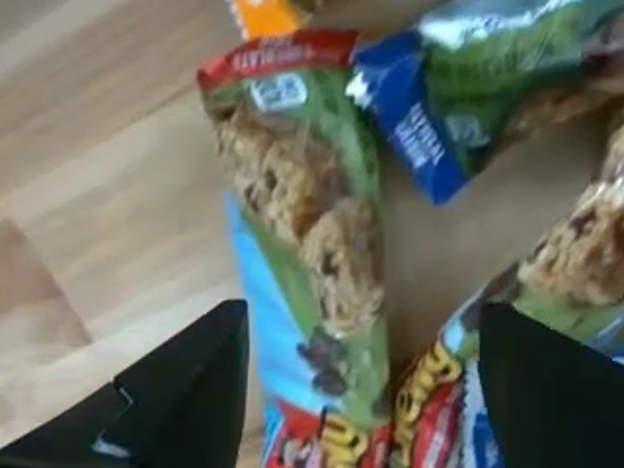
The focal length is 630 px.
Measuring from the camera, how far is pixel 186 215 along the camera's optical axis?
153 millimetres

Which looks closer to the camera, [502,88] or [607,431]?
[607,431]

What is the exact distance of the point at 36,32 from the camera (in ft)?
0.47

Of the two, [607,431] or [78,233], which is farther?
[78,233]

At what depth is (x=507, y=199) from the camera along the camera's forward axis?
0.466 feet

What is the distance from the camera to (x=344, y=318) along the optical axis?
130mm

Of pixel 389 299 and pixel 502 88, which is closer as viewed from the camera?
pixel 502 88

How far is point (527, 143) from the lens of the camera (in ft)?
0.45

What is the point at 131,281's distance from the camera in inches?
6.31

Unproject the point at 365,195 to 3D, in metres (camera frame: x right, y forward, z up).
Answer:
(0.011, 0.129, 0.008)

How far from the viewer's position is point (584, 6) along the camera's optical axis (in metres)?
0.11

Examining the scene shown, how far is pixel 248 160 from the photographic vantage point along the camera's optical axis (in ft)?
0.40

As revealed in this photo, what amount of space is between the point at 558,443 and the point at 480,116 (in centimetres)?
6.4

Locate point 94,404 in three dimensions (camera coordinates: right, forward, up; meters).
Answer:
(-0.024, 0.069, -0.019)

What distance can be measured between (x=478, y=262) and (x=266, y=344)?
53 millimetres

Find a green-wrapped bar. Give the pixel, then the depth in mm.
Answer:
(301, 194), 123 mm

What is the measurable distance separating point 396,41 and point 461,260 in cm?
5.7

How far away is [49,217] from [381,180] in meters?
0.08
